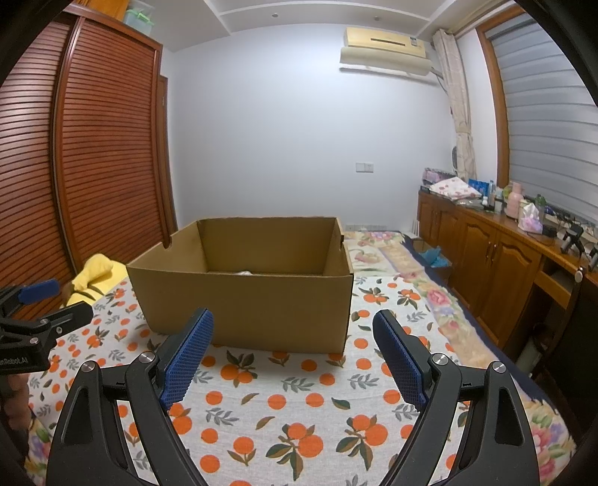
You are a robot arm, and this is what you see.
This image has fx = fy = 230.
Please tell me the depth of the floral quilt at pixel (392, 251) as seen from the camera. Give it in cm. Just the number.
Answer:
122.7
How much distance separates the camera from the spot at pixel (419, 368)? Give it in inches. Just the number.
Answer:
2.6
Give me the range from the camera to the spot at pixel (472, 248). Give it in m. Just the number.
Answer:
1.191
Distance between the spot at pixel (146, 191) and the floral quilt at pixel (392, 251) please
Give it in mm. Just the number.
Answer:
1434
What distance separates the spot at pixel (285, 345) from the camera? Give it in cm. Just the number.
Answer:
27.9
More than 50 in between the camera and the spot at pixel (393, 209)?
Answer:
Yes.
